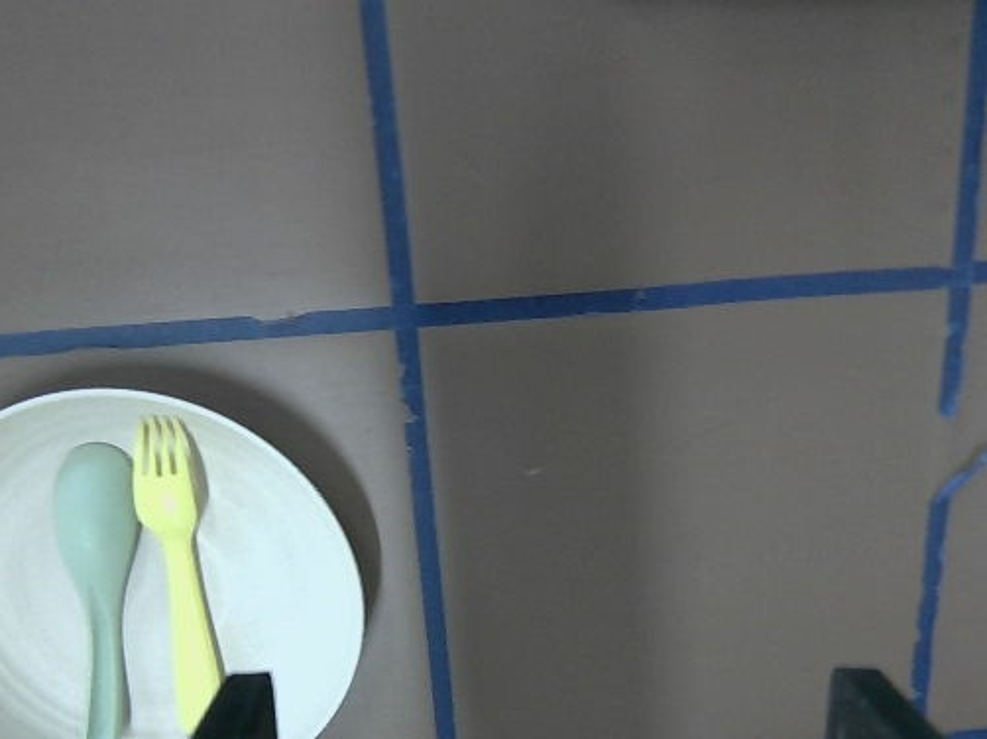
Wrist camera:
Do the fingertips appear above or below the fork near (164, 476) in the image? below
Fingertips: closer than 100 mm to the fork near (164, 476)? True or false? false
